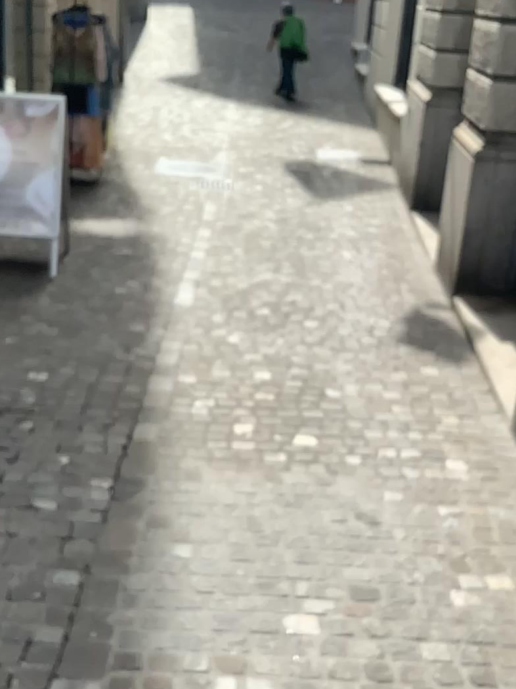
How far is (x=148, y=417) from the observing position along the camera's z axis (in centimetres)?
449

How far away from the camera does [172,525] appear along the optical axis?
358 cm

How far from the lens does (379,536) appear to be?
3.59 meters

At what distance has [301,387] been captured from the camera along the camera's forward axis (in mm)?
4851

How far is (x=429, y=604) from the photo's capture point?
3.18m

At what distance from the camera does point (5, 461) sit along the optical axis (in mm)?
3964

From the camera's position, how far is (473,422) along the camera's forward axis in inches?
180

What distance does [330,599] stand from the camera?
318cm

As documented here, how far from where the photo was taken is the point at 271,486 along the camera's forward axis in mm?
3910
